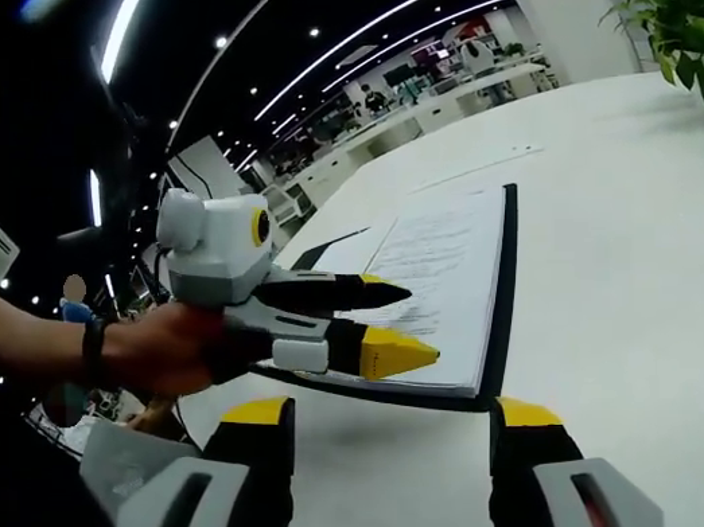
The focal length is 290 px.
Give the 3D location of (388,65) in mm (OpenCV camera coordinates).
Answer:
(607, -4129, 4818)

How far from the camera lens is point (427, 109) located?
6.855 ft

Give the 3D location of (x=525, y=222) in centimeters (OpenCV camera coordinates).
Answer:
(19.0, -4.9, 27.1)

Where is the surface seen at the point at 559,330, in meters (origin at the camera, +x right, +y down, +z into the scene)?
(0.145, 0.046, 0.158)

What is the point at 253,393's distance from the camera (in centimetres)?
33.8

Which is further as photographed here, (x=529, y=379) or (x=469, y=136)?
(x=469, y=136)

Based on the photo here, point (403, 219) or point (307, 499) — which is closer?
point (307, 499)

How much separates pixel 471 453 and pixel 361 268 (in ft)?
0.975

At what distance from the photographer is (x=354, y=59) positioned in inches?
190.27

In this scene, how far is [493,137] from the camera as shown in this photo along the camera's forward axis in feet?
1.839

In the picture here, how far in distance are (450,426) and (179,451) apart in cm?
40.9

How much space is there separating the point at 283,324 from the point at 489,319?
5.96 inches

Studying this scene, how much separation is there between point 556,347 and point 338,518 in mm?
199

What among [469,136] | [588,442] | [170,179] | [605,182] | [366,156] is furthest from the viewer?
[366,156]

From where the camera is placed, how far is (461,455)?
0.453ft

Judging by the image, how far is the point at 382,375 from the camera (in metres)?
0.160

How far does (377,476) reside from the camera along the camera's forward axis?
0.519 ft

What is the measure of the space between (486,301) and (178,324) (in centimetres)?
23.5

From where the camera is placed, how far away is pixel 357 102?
5.141m

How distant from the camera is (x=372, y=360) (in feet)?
0.516

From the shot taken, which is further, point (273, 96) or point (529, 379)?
point (273, 96)

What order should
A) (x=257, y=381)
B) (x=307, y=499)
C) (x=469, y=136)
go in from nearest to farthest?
(x=307, y=499) < (x=257, y=381) < (x=469, y=136)

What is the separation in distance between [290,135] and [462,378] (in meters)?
5.903
